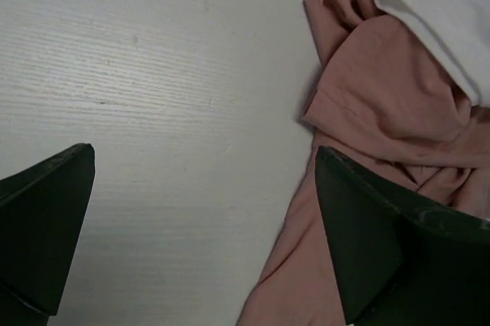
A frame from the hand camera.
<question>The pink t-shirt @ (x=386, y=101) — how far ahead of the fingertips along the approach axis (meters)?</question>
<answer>Approx. 0.129 meters.</answer>
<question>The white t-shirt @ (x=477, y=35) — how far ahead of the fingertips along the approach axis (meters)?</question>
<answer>Approx. 0.155 meters.</answer>
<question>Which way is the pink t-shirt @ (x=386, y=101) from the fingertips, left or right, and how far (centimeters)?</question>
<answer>Right 14.3 centimeters.</answer>
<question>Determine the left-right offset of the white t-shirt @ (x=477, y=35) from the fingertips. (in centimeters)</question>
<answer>Right 20.4 centimeters.</answer>
